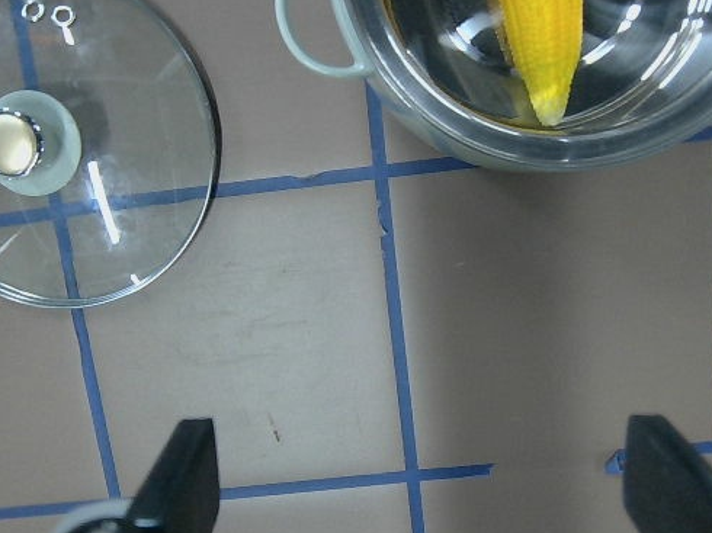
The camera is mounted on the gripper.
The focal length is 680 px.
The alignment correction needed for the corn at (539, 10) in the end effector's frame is 76 millimetres to the right and 134 millimetres up.
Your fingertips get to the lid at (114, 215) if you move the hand 205 millimetres to the left, 9 millimetres up and 336 millimetres forward.
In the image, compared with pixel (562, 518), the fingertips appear higher.
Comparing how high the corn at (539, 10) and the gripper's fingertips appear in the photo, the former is higher.
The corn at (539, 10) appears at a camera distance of 374 millimetres.
